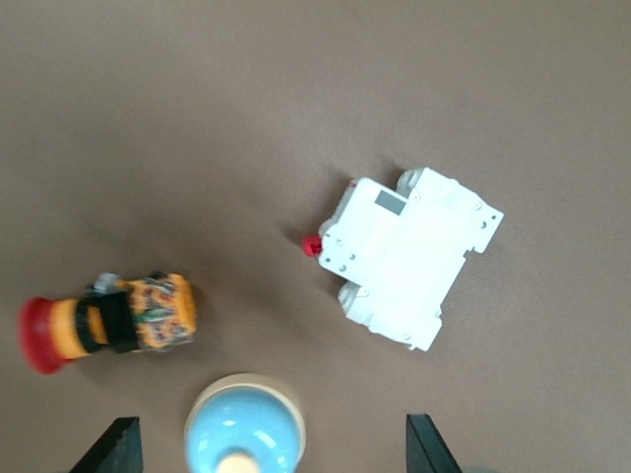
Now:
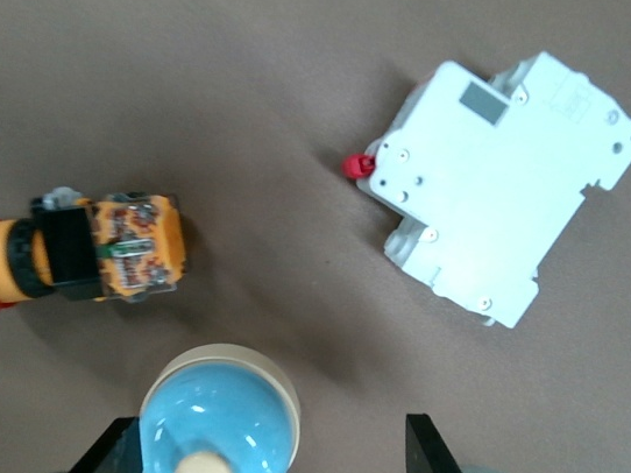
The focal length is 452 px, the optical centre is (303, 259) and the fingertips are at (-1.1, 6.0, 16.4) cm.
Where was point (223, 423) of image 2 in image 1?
[249, 431]
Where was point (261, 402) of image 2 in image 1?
[275, 414]
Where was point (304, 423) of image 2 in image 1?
[307, 427]
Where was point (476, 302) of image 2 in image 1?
[400, 335]
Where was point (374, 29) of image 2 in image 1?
[318, 143]
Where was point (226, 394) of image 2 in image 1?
[249, 410]
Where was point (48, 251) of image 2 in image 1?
[102, 321]
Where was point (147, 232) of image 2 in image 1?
[168, 302]
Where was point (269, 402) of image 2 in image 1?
[281, 414]
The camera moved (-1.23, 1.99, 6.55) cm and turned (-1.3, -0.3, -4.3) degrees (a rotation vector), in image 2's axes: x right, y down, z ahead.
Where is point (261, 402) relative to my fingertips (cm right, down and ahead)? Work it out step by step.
In image 1: (275, 414)
Lens distortion: small
Corrected for the turn = (275, 414) rotated by (1.3, 0.3, 4.3) degrees = (267, 400)
Disparity in x = 267 - 261 = 6 px, too small to triangulate
Depth ≈ 15.9 cm
Right of the camera = (x - centre x) * depth / focal length = (261 - 303) * 15.9 / 452 = -1.5 cm
Down from the camera = (y - centre y) * depth / focal length = (402 - 259) * 15.9 / 452 = 5.0 cm
Offset = (right, down, depth) - fingertips = (-1.5, 5.0, 15.9) - (-1.1, 6.0, 16.4) = (-0.4, -1.0, -0.5) cm
If I closed now, would that point be between the fingertips? yes
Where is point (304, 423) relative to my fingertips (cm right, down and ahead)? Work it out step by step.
In image 1: (307, 427)
Lens distortion: small
Corrected for the turn = (307, 427) rotated by (1.3, 0.3, 4.3) degrees = (297, 415)
Disparity in y = 415 - 423 = -8 px, too small to triangulate
Depth ≈ 18.9 cm
Right of the camera = (x - centre x) * depth / focal length = (304 - 303) * 18.9 / 452 = 0.0 cm
Down from the camera = (y - centre y) * depth / focal length = (423 - 259) * 18.9 / 452 = 6.9 cm
Offset = (right, down, depth) - fingertips = (0.0, 6.9, 18.9) - (-1.1, 6.0, 16.4) = (1.1, 0.9, 2.5) cm
If I closed now, would that point be between the fingertips? no
